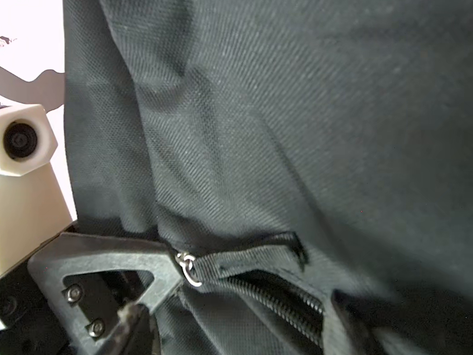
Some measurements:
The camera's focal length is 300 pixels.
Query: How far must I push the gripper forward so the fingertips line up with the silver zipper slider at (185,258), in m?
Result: Approximately 0.03 m.
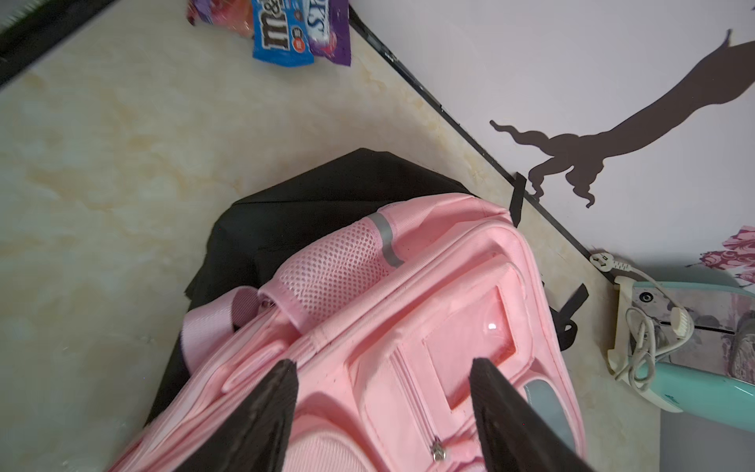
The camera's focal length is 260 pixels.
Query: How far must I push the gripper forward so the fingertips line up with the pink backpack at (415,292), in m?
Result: Approximately 0.08 m.
